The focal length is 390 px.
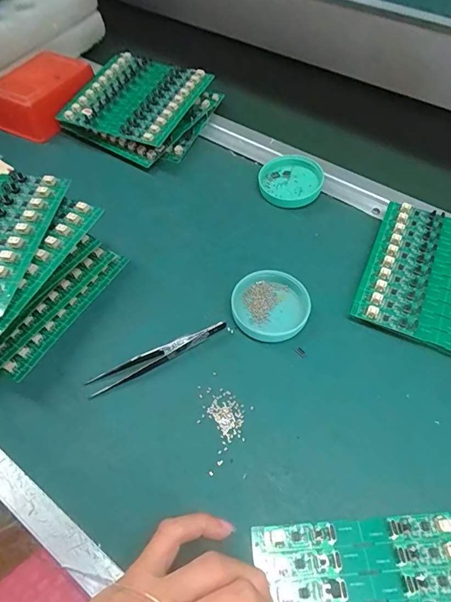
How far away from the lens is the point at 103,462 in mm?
267

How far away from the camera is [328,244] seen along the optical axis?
1.261ft

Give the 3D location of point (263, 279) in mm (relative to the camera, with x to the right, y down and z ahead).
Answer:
(34, -19, 347)

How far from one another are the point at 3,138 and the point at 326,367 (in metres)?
0.473

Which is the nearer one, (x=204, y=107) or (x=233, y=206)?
(x=233, y=206)

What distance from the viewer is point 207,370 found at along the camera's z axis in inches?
12.07

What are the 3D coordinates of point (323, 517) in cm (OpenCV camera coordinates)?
(6.3, 13.8, 25.0)

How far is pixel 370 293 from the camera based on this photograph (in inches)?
13.08

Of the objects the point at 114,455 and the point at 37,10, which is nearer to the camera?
the point at 114,455

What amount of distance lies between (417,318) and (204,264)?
0.189 meters

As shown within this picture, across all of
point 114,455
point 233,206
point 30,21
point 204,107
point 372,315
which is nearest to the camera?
point 114,455

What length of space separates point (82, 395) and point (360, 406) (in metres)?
0.210

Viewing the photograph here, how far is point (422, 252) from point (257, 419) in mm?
213

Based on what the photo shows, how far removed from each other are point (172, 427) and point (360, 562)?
14.4cm

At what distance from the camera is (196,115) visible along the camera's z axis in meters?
0.479

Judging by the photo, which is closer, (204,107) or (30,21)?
(204,107)

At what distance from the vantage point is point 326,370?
308 mm

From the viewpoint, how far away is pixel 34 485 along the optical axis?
260 millimetres

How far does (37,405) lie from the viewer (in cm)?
29.2

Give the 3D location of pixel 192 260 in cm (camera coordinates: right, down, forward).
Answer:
(-3.2, -3.9, 37.4)

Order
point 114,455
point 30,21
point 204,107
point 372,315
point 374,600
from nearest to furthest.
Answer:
point 374,600 < point 114,455 < point 372,315 < point 204,107 < point 30,21

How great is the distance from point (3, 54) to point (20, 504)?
63.6 centimetres

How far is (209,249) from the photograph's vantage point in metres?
0.374
